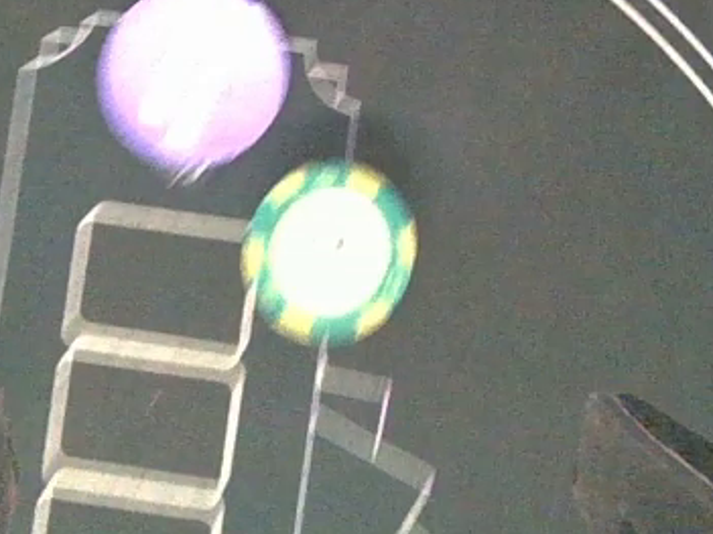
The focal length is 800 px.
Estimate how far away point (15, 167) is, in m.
0.207
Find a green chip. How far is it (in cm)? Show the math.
Location: (328, 256)
Endpoints: (329, 163), (329, 344)
Size in pixels = 344 - 163 = 181 px
Actual size: about 4.3 cm
Distance = focal length * actual size / size in pixels = 800 * 4.3 / 181 = 19.0 cm
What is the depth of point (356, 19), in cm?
20.7
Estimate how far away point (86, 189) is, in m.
0.207
